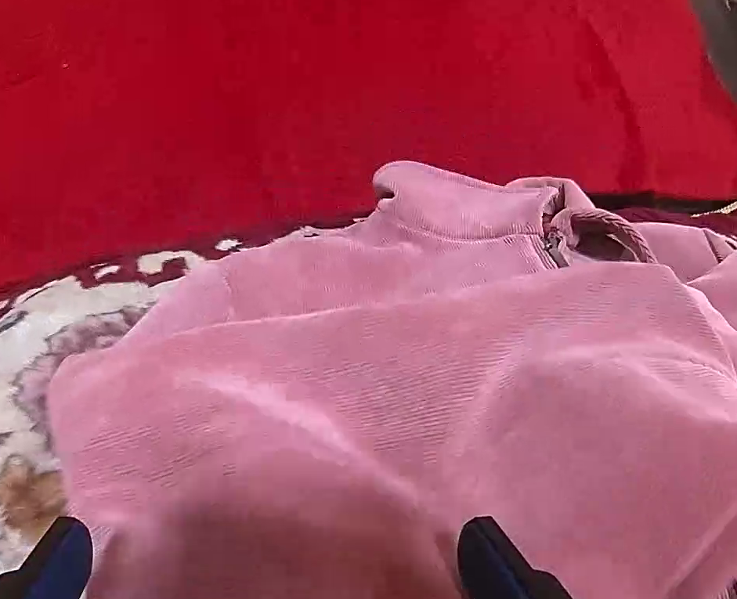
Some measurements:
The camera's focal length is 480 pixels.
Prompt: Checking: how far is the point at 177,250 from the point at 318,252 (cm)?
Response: 13.6 cm

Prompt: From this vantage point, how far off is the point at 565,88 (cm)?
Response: 46.8 cm

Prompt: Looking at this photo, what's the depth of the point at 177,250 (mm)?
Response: 384 mm

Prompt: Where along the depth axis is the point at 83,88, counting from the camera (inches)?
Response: 15.7 in

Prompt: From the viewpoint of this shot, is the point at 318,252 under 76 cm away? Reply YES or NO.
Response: YES

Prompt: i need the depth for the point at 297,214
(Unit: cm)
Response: 41.8 cm

